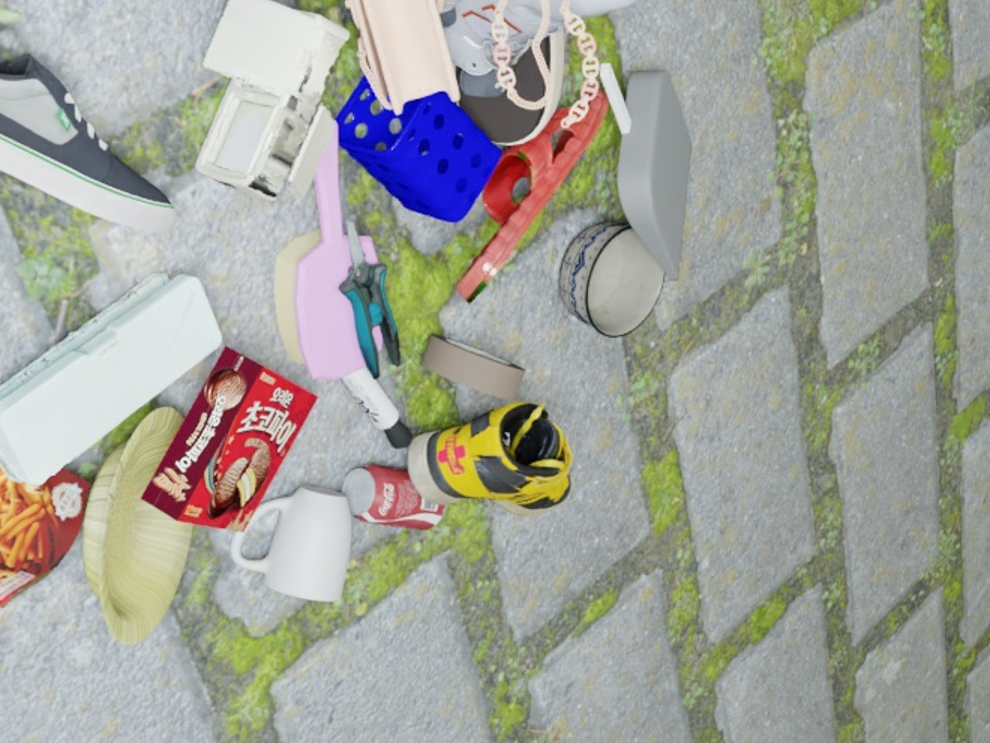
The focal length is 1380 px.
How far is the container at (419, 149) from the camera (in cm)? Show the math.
Edge pixels: (356, 87), (477, 199)
Actual span parallel to the image plane: about 14.0 cm
Span in the image = sqrt((477 - 356)^2 + (199 - 87)^2) = 165 px
Depth = focal length * actual span / span in the image = 1380 * 14.0 / 165 = 117.1 cm
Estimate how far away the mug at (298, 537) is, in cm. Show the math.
Edge pixels: (230, 544), (350, 544)
Actual span parallel to the image plane: about 10.6 cm
Span in the image = 350 - 230 = 120 px
Depth = focal length * actual span / span in the image = 1380 * 10.6 / 120 = 121.9 cm
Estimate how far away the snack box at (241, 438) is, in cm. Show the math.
Edge pixels: (271, 370), (188, 524)
Actual span parallel to the image plane: about 14.1 cm
Span in the image = sqrt((271 - 188)^2 + (524 - 370)^2) = 175 px
Depth = focal length * actual span / span in the image = 1380 * 14.1 / 175 = 111.2 cm
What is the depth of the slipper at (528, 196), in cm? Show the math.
Edge pixels: (602, 91), (459, 294)
Actual span parallel to the image plane: about 22.5 cm
Span in the image = sqrt((602 - 459)^2 + (294 - 91)^2) = 248 px
Depth = focal length * actual span / span in the image = 1380 * 22.5 / 248 = 125.2 cm
